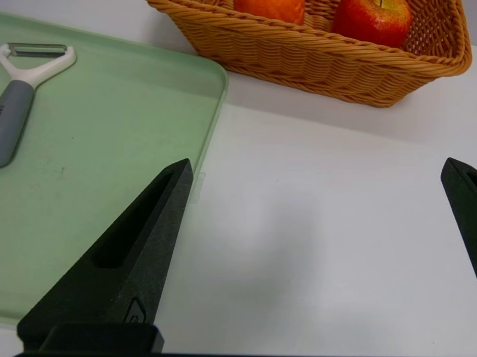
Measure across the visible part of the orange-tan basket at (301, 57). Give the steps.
Actual size: about 25.8 cm
Edge pixels: (198, 53), (471, 53)
Size in pixels = 471 - 198 = 273 px
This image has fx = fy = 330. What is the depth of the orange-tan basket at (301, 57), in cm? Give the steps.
Distance = focal length * actual size / size in pixels = 330 * 25.8 / 273 = 31.2 cm
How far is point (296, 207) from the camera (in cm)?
28.2
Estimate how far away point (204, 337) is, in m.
0.221
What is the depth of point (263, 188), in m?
0.286
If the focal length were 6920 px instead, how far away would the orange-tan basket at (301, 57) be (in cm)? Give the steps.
Distance = focal length * actual size / size in pixels = 6920 * 25.8 / 273 = 654.0 cm
